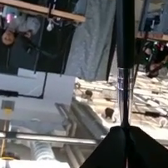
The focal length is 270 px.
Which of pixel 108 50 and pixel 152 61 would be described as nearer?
pixel 152 61

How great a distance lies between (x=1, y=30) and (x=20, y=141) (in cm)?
147.4

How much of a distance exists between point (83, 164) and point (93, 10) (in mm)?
5096

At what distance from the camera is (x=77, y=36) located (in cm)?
510.6

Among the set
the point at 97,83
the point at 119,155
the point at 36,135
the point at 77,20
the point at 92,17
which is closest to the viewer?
the point at 119,155

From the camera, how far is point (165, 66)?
142.77 inches

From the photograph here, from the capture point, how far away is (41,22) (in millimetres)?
3464

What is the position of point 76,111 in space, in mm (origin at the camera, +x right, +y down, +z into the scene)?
(-154, 567, 5472)

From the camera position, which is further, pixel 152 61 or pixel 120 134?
pixel 152 61

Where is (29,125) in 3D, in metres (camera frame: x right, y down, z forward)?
(-1.004, 0.781, 5.036)

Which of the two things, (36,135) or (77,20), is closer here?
(77,20)

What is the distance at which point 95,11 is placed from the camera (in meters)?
4.99

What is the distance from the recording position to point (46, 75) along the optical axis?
4.92 metres

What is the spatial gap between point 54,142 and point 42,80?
4.949ft

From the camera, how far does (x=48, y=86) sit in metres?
5.20

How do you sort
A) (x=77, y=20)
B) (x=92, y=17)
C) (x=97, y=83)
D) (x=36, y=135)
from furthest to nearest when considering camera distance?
(x=97, y=83) > (x=92, y=17) > (x=36, y=135) > (x=77, y=20)

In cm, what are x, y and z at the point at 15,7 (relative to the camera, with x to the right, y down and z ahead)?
(-66.1, -74.4, 266.4)

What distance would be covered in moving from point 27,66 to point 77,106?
1440 mm

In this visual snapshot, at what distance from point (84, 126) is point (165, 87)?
169.3 centimetres

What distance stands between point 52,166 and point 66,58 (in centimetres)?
242.5

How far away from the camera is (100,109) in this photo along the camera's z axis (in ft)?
18.54

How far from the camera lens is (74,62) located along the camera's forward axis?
5.27 metres

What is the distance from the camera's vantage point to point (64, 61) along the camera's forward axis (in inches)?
201.58
